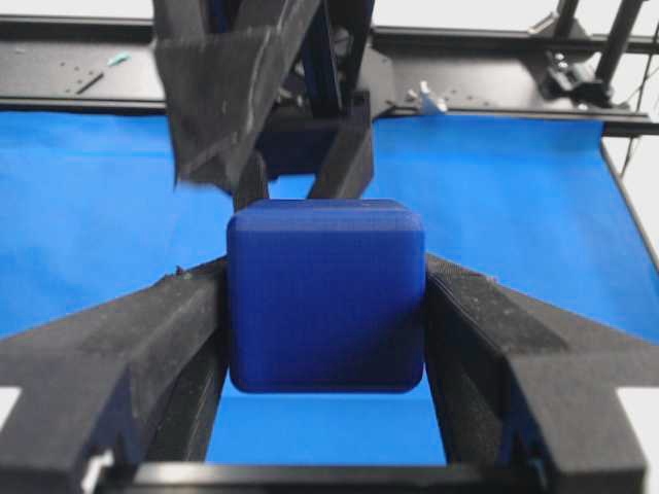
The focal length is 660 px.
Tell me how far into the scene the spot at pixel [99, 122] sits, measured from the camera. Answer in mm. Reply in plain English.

The camera is 657 mm from the spot at pixel [99, 122].

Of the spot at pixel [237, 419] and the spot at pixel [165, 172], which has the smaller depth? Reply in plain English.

The spot at pixel [237, 419] is nearer the lens.

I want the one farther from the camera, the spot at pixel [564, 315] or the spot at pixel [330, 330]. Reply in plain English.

That's the spot at pixel [330, 330].

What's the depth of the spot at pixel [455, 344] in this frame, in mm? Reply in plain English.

Depth: 125 mm.

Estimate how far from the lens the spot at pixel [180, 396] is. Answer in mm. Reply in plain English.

Close to 130 mm.

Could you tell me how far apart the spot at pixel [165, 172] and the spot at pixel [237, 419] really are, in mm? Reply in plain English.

It's about 264 mm.

